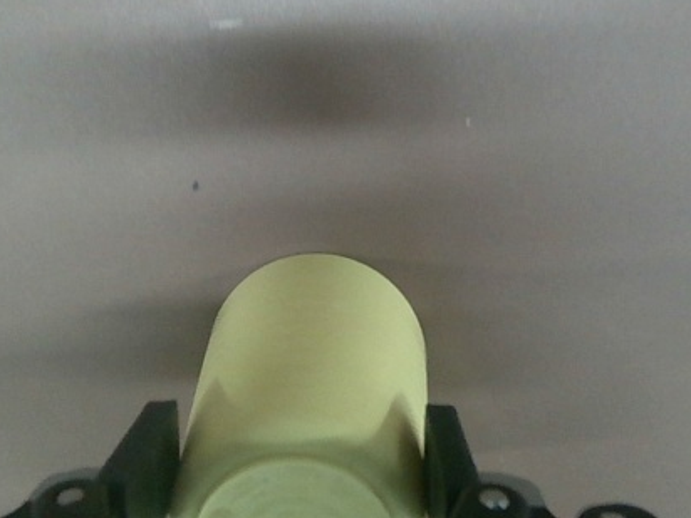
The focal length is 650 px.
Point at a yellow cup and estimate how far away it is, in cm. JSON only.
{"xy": [297, 500], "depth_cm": 12.0}
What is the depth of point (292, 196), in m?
0.20
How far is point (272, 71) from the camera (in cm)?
19.6
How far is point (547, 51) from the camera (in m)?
0.20
